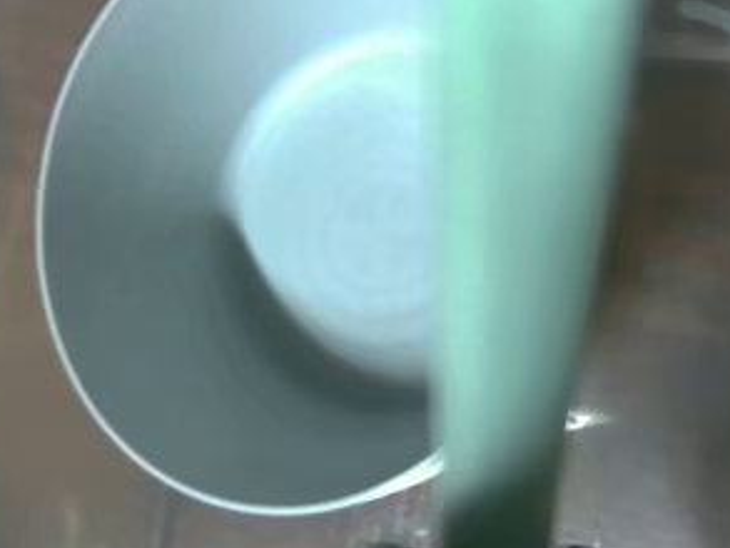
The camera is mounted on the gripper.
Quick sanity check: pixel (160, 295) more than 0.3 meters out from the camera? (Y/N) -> N
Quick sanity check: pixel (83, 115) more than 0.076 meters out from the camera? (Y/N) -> Y
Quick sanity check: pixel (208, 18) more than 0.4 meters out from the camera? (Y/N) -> N
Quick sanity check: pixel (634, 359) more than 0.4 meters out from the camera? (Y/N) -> N
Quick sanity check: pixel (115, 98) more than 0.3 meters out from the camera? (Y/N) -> N
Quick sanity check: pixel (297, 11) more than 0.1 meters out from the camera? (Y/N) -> Y
